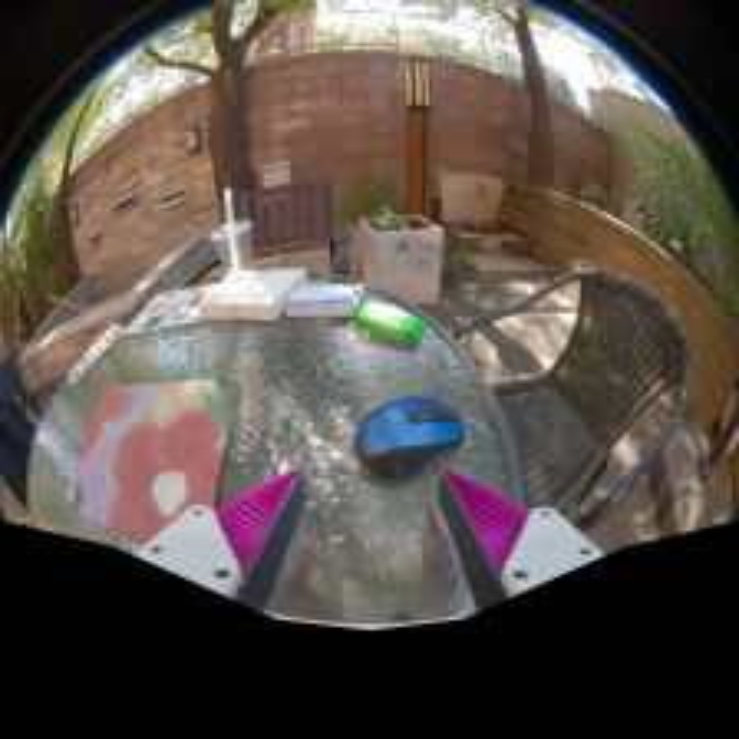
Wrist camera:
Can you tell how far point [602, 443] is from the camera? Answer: Estimated at 22.9 inches.
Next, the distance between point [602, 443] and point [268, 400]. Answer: Around 32.6 inches.
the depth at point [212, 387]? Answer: I'd say 11.7 inches.
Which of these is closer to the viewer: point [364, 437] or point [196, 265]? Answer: Point [364, 437] is closer.
